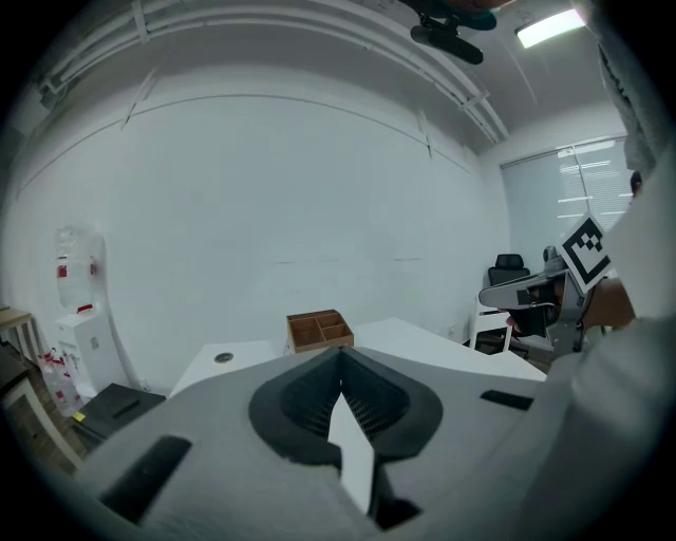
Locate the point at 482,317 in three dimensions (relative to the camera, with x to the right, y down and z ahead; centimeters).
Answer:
(93.5, 31.0, 80.9)

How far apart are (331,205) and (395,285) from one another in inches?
26.01

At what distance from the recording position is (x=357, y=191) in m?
0.910

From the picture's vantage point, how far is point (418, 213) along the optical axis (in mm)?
1116

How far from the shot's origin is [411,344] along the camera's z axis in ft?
1.733

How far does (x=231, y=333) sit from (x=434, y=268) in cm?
146.2

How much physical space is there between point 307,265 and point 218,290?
461mm

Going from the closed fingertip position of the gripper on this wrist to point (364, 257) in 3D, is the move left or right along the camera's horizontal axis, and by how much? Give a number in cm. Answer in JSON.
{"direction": "right", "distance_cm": 14.9}

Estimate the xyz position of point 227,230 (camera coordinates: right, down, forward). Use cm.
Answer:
(-52.7, -18.7, 65.8)

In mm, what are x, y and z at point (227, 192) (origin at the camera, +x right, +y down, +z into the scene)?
(-543, -379, 643)

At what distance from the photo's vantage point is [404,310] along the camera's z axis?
1.085 m

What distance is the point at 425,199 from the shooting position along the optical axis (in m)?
1.148

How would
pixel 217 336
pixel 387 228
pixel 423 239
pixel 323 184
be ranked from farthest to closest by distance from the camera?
pixel 423 239 > pixel 387 228 > pixel 323 184 > pixel 217 336

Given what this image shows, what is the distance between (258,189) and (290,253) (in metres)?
0.366

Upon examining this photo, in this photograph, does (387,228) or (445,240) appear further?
(445,240)

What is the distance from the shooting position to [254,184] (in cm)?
69.0

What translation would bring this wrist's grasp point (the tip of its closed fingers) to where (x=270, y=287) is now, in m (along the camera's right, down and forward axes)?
(-0.342, 0.035, 0.638)

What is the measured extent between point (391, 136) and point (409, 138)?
0.754ft

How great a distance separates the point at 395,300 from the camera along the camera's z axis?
1047 millimetres

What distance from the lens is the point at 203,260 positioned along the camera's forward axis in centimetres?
61.9

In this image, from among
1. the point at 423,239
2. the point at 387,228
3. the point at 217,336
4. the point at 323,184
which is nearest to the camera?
the point at 217,336

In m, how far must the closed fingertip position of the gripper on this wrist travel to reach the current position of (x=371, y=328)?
0.640

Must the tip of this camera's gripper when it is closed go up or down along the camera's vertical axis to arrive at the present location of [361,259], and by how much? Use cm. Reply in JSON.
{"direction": "up", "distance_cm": 11.7}

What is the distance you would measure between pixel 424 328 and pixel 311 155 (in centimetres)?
148.4

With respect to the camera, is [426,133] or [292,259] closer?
[292,259]

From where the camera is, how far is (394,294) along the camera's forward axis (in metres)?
1.041
